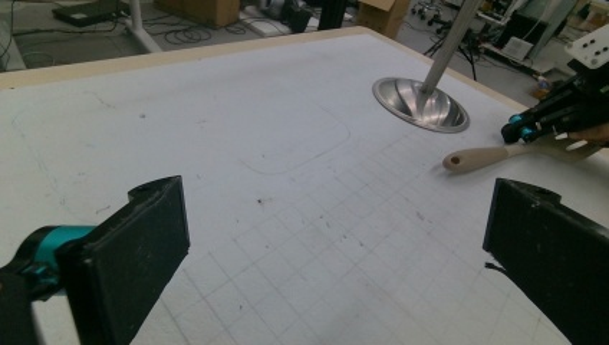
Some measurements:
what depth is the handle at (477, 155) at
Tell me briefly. Somewhere near 35.9 cm.
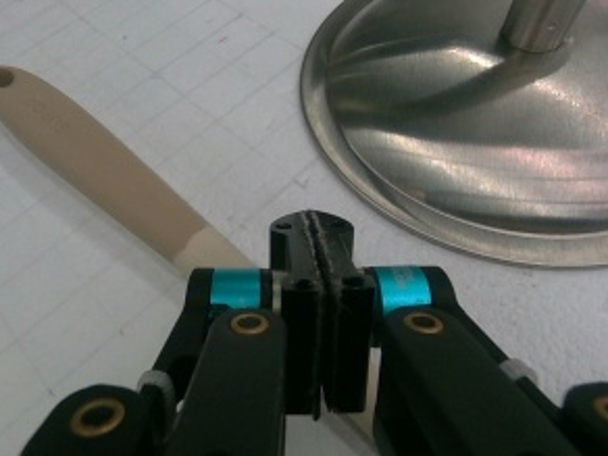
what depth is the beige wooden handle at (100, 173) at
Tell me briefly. Somewhere near 13.9 cm.
